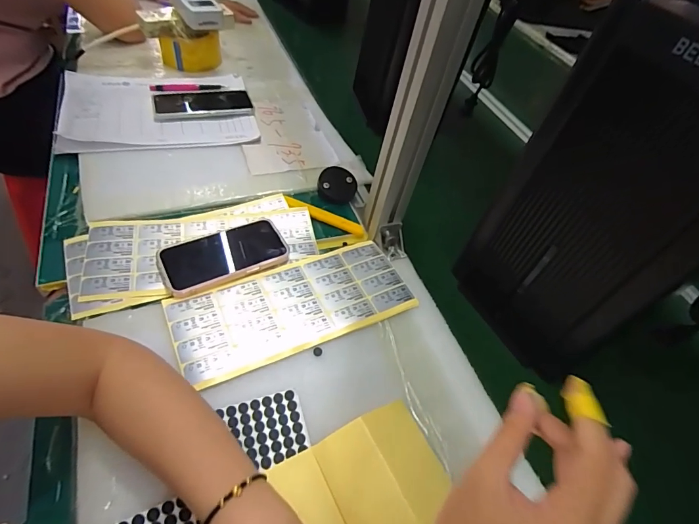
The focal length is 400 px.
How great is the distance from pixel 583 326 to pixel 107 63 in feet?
2.978

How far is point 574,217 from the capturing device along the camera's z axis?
1.304 ft

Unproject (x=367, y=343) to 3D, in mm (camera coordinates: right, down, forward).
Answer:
(21, 93, 460)

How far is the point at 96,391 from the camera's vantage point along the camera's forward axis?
0.320m

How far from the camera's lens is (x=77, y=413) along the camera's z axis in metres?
0.330

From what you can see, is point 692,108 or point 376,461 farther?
point 376,461

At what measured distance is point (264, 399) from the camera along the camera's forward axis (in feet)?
1.322

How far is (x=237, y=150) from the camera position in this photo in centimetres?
64.7

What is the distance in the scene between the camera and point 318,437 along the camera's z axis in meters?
0.387

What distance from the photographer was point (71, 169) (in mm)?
580

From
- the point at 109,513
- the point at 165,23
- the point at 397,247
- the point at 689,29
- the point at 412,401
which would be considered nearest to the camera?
the point at 689,29

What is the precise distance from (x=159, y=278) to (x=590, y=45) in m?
0.497

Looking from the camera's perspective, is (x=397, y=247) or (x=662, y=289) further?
(x=397, y=247)

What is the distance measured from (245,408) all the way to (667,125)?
1.436ft

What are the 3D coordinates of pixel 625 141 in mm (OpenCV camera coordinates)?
(236, -103, 345)

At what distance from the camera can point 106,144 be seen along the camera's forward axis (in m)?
0.595

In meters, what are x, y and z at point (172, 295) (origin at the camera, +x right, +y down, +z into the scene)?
(-0.203, 0.038, 0.462)

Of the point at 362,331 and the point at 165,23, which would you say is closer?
the point at 362,331

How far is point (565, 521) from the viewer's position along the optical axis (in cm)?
19.6

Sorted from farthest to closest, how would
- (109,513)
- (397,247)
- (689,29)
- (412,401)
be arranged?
(397,247), (412,401), (109,513), (689,29)

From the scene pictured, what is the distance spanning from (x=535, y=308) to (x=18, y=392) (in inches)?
18.72

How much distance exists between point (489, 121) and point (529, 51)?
2.476 ft
